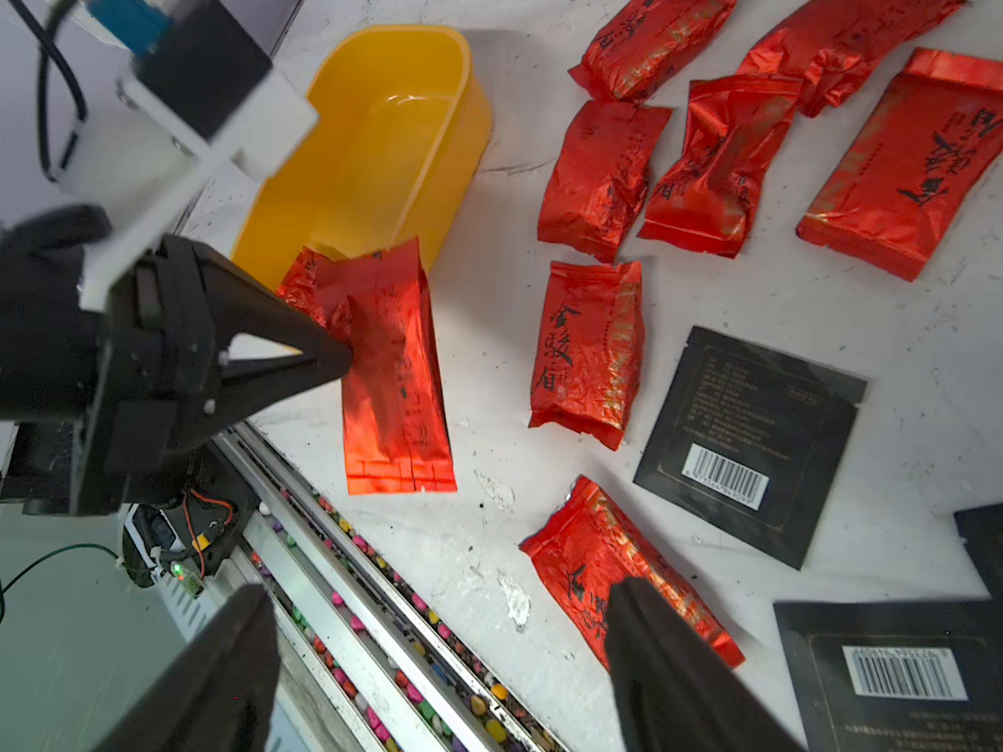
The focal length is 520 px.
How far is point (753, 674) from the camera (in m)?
0.238
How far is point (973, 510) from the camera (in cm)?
21.6
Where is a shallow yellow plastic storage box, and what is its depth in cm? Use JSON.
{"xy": [371, 188], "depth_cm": 46.1}
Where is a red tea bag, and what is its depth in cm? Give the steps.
Pixel: (655, 36)
Endpoints: (625, 5), (685, 64)
Size in pixels = √((685 − 625)² + (64 − 5)²) = 84 px
Actual size ≈ 5.8 cm
Depth = focal length × actual size / size in pixels = 520 × 5.8 / 84 = 35.9 cm
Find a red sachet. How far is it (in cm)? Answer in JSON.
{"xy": [950, 113], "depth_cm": 24.7}
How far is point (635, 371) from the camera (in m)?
0.287
